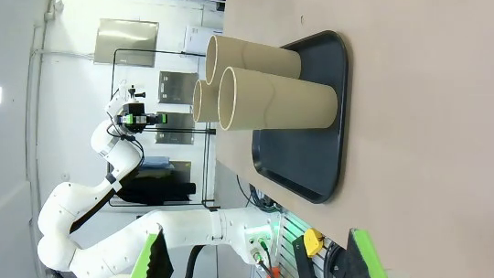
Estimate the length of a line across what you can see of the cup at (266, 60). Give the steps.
Real size: about 16.6 cm
Edges: (206, 60), (300, 60)
Size in the image = 300 - 206 = 94 px
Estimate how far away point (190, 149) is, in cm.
430.4
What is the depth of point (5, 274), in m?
2.55
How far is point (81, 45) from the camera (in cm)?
372.0
